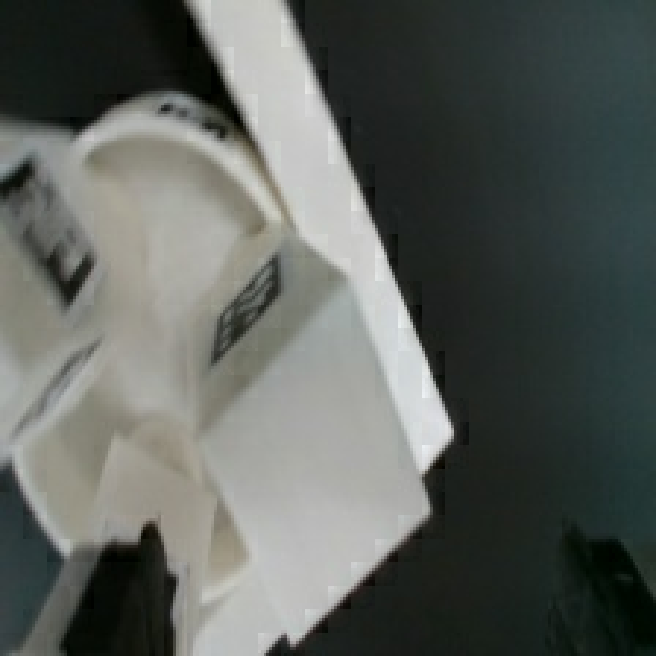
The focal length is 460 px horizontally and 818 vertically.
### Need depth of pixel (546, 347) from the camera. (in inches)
7.7 inches

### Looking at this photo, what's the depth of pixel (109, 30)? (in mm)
151 millimeters

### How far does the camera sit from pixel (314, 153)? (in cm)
13.6 centimeters

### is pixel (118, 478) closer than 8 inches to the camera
yes

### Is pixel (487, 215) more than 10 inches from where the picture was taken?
no

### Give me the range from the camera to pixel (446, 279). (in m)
0.183 meters

